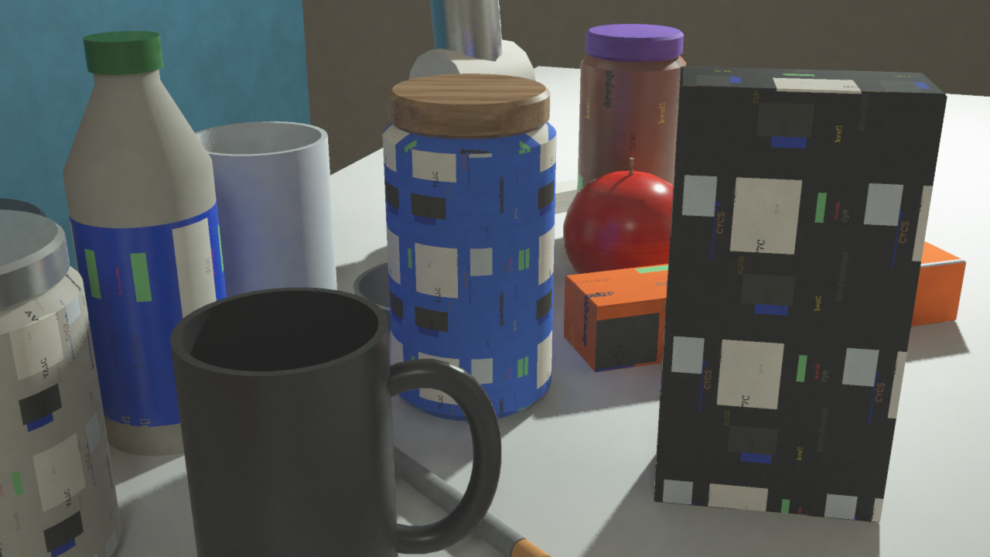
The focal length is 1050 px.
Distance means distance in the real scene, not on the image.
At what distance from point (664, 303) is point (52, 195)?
2.495 feet

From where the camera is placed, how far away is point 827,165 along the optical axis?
14.66 inches

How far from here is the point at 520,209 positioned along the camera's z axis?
461mm

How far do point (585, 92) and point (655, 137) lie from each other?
0.054 meters

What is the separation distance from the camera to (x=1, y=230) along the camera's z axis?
14.27 inches

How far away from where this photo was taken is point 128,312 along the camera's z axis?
1.455 feet

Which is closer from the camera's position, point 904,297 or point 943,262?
point 904,297

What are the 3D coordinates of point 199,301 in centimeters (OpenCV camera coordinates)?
(-12.8, 1.0, 45.6)

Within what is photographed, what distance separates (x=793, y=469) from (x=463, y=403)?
0.499 feet

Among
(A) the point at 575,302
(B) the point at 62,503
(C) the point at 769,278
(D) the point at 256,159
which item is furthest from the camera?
(A) the point at 575,302

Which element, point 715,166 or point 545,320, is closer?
point 715,166

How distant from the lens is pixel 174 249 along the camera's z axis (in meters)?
0.440

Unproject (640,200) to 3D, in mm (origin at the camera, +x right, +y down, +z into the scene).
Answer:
(84, -45, 604)

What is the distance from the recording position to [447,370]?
34.2 cm

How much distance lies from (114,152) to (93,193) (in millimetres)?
19

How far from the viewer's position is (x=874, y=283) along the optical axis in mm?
385

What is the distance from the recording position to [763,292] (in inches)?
15.49
